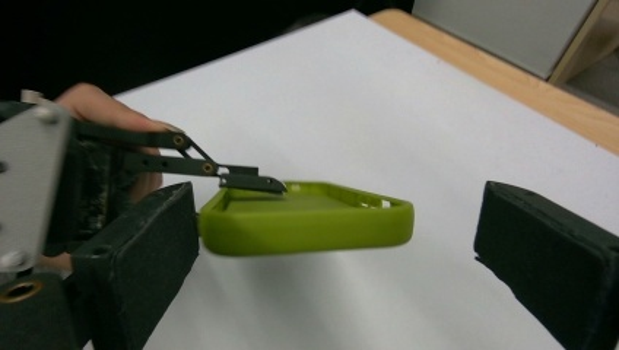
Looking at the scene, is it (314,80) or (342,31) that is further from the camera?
(342,31)

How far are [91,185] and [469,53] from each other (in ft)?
1.73

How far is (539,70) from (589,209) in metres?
1.33

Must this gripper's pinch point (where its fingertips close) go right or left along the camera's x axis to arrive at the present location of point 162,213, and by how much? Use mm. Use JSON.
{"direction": "left", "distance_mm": 44}

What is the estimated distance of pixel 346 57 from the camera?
0.46m

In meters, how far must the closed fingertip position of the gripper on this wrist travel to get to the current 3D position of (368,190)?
0.20

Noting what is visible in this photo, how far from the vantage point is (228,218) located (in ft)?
0.31

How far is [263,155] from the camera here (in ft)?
1.14

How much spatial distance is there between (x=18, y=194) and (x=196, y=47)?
1.09m

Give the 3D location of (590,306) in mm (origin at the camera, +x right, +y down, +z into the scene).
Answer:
(54, 26, 61)

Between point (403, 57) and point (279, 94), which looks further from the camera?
point (403, 57)

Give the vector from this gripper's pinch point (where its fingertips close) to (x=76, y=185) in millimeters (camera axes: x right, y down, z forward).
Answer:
(-117, -1, 34)

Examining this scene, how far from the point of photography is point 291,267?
0.866ft

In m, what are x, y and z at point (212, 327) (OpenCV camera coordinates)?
(-0.072, 0.115, 0.237)

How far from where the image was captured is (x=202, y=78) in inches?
17.58

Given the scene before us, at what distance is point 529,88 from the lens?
42.9cm

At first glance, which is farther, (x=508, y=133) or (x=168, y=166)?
(x=508, y=133)

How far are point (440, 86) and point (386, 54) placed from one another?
0.10 meters

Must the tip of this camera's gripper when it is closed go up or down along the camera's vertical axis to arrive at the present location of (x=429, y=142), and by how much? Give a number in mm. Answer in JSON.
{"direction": "up", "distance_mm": 42}

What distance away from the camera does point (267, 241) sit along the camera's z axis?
11.0 cm

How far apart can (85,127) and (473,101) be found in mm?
395

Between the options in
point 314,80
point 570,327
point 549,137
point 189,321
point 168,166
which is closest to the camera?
point 570,327

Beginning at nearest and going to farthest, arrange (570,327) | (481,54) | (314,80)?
(570,327)
(314,80)
(481,54)

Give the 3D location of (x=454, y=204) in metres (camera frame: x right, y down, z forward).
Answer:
(0.136, 0.028, 0.295)

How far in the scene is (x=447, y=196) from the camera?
0.30 meters

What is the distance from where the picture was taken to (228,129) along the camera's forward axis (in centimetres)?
37.7

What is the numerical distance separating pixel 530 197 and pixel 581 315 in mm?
29
